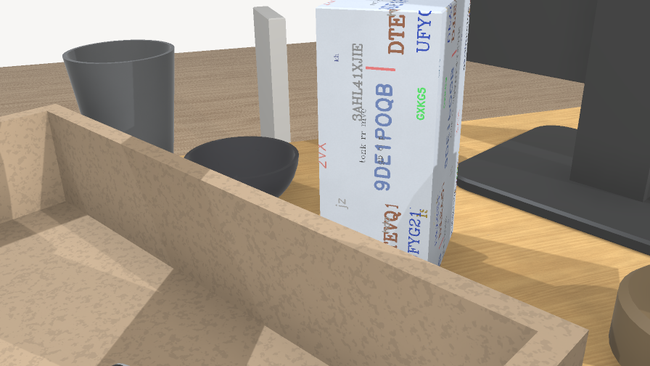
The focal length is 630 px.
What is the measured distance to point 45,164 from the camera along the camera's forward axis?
462mm

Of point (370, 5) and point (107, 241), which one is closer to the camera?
point (370, 5)

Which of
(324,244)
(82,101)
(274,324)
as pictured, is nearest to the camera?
(324,244)

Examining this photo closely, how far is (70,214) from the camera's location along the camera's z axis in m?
0.461

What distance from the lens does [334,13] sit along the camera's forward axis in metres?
0.306

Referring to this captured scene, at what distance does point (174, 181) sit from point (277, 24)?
6.043 ft

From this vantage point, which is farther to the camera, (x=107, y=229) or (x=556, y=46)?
(x=556, y=46)

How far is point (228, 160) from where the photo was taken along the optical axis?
19.91 inches

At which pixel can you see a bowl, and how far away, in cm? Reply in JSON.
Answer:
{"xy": [250, 161], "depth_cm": 50.9}

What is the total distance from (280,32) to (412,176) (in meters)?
1.885

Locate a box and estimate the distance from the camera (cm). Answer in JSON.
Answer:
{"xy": [392, 118], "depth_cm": 31.7}

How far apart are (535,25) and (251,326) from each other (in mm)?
328

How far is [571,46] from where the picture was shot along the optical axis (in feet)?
1.572

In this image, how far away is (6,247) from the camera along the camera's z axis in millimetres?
418

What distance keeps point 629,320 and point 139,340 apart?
241 millimetres

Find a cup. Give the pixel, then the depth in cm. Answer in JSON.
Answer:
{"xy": [127, 87], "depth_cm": 46.6}

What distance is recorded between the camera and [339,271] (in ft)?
0.916

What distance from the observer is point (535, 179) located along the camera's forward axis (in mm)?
487

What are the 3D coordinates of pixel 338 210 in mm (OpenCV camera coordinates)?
(7, 16, 350)

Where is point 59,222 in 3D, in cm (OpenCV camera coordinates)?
(-18.9, 2.8, 44.9)
